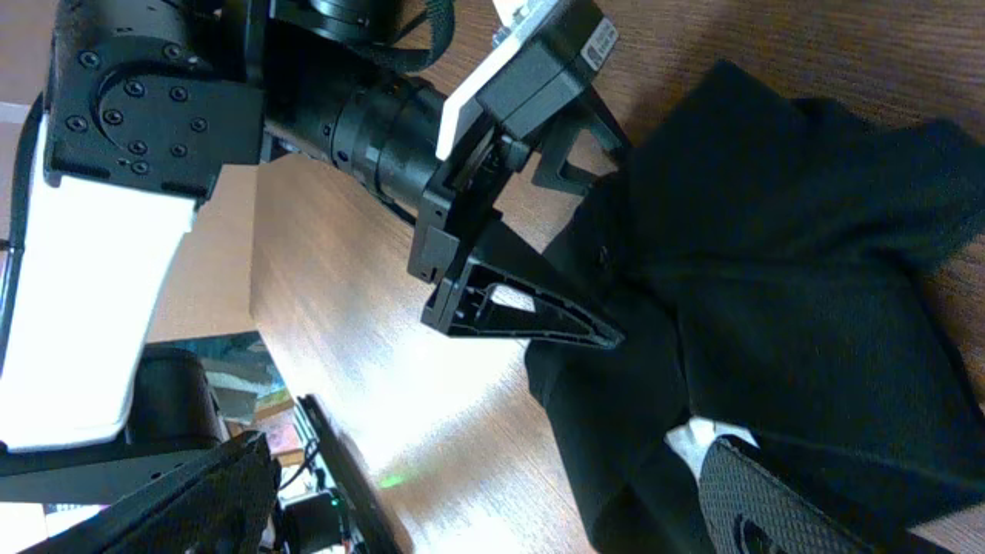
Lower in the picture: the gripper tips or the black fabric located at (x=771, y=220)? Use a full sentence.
In the picture, the gripper tips appear lower than the black fabric located at (x=771, y=220).

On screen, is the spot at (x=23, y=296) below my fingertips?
No.

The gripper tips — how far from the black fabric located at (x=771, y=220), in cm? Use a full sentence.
Measured at the fingertips, my distance to the black fabric located at (x=771, y=220) is 17.5 centimeters.

